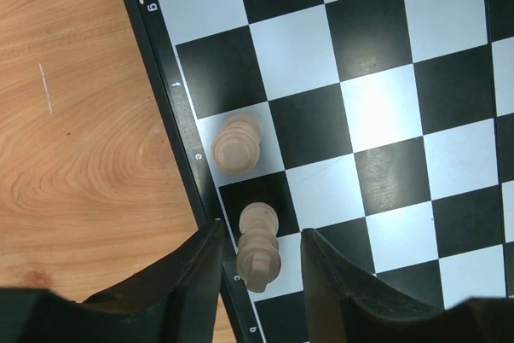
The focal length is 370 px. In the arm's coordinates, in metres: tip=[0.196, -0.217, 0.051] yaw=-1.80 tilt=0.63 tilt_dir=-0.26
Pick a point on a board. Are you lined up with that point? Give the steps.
Board: pixel (424, 86)
Spot straight below the gripper: (260, 233)
Gap right in the picture ≈ 0.069 m
Gap up in the picture ≈ 0.059 m
Picture right, in the arm's axes = (cos(yaw), sin(yaw)) = (cos(-1.80), sin(-1.80)) = (-0.227, -0.974)
Picture up, in the arm's axes = (-sin(yaw), cos(yaw)) = (0.974, -0.227)
Move = gap right * picture right + gap up * picture up = 0.069 * (-0.227, -0.974) + 0.059 * (0.974, -0.227) = (0.042, -0.081) m
Target = tip + move = (0.196, -0.217) + (0.042, -0.081) = (0.238, -0.298) m
Length of the move = sqrt(0.042^2 + (-0.081)^2) = 0.091 m
Lined up (within 0.02 m)? 0.091 >= 0.02, so no
